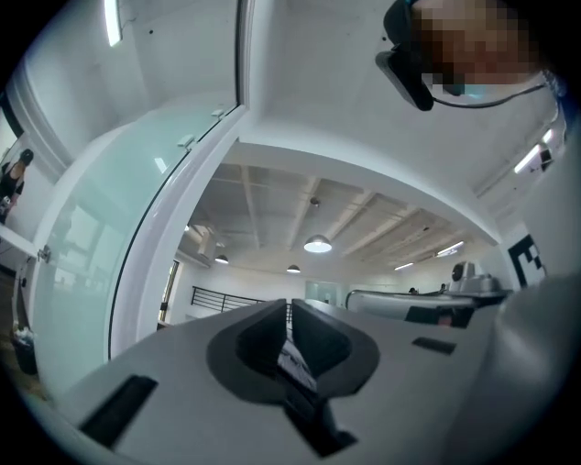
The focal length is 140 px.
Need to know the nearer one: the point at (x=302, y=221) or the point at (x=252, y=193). the point at (x=252, y=193)
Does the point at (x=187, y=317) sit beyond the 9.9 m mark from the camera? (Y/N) N
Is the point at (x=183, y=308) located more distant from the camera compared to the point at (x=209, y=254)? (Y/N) Y
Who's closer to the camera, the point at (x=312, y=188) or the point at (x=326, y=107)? the point at (x=326, y=107)
